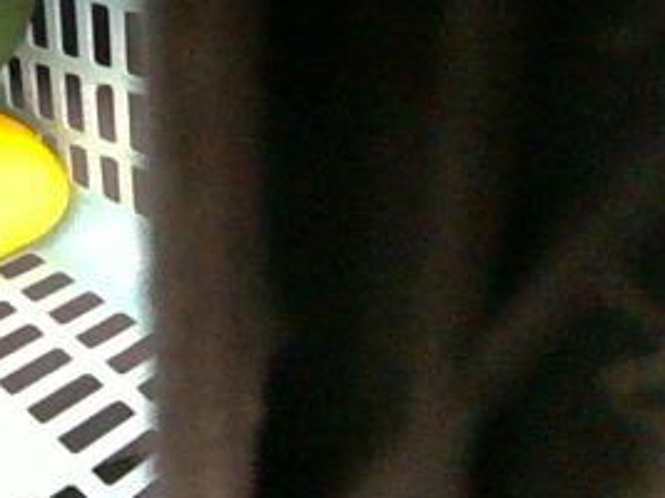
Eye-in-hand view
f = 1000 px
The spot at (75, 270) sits 32 centimetres from the camera.
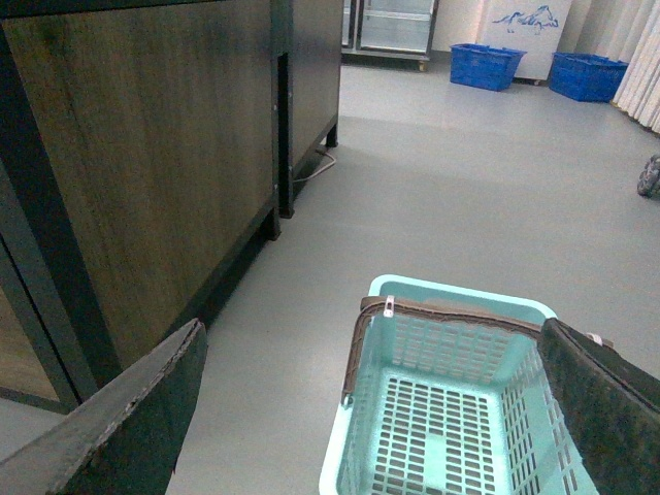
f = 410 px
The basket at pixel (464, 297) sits 65 centimetres from the camera.
